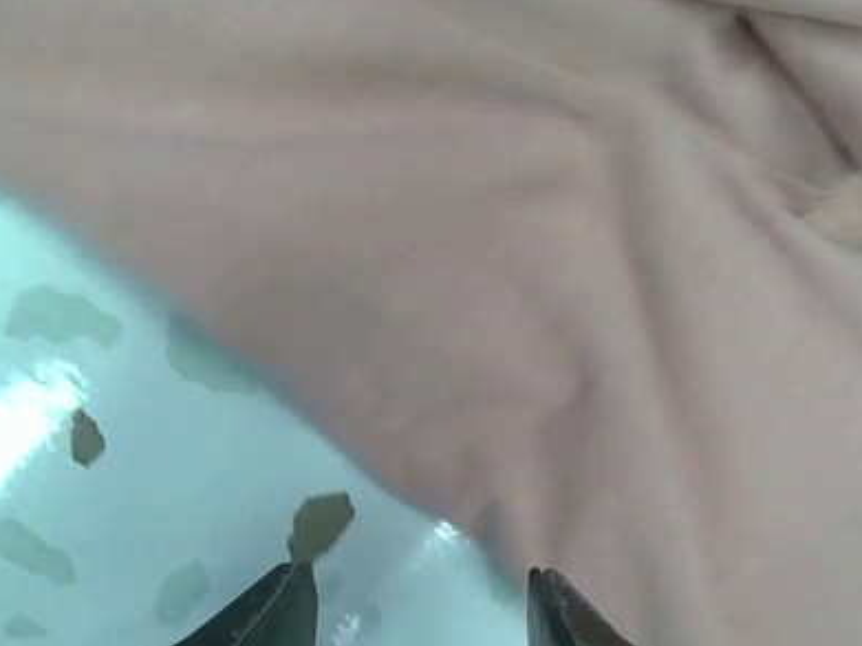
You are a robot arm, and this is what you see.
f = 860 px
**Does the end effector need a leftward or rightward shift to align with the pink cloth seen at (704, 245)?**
To reach the pink cloth, the hand has to go right.

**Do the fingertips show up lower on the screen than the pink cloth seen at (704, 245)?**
Yes.

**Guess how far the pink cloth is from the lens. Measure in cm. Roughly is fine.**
Looking through the camera, the pink cloth is about 19 cm away.

